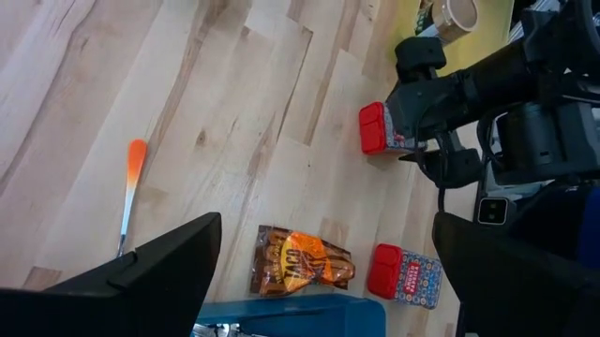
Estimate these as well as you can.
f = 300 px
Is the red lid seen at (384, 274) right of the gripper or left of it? Right, as far as I can tell.
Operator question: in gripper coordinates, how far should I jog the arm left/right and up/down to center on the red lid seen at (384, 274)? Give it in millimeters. Go 93 millimeters right and 199 millimeters down.
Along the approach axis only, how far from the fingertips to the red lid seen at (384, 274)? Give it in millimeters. About 220 millimeters, forward only.
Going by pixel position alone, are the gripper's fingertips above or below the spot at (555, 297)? The gripper's fingertips appear above the spot at (555, 297) in the camera image.
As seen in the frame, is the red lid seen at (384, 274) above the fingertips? No.
